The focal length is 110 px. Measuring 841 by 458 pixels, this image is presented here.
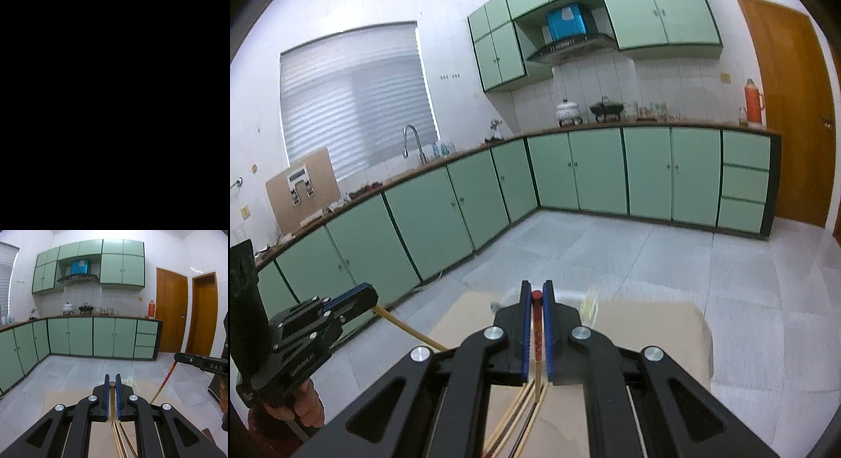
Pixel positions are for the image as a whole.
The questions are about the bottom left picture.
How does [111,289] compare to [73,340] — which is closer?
[73,340]

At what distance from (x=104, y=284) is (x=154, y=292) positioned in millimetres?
1122

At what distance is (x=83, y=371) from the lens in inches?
59.83

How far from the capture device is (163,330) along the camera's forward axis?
232.5 cm

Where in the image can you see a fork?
(129, 381)

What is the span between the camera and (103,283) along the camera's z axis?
1.643m

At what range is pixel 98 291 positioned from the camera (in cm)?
209.6

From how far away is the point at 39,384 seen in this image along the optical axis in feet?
3.584

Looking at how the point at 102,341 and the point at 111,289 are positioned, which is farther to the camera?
the point at 111,289

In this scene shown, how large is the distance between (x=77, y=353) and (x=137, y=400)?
2.018 meters

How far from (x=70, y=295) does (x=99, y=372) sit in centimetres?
177.5

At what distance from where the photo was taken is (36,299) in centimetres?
187.2

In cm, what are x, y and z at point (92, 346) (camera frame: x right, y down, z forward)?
(-38.4, 5.4, 190.4)

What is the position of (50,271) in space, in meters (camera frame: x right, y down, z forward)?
(-1.261, -1.490, 1.523)

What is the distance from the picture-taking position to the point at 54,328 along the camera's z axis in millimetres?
1801

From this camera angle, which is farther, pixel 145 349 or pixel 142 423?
pixel 145 349

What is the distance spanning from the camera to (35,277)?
1.534 metres

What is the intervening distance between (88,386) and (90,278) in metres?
1.799

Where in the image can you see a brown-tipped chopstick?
[112,398]
